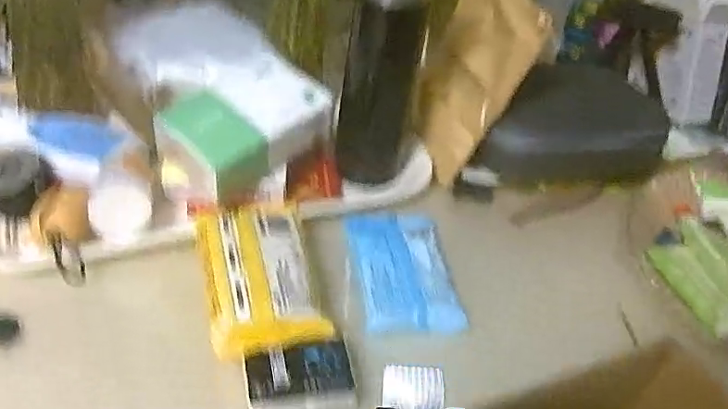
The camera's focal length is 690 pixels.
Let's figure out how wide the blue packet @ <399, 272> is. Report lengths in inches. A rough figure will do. 3 inches.
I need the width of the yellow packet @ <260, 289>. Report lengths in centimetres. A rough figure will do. 8 centimetres.
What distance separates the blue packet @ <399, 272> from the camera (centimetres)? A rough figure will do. 55 centimetres.
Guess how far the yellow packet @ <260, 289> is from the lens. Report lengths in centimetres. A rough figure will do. 48 centimetres.
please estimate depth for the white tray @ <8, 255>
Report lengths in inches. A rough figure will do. 20 inches.
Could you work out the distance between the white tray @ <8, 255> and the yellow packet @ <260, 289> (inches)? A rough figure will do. 9 inches.
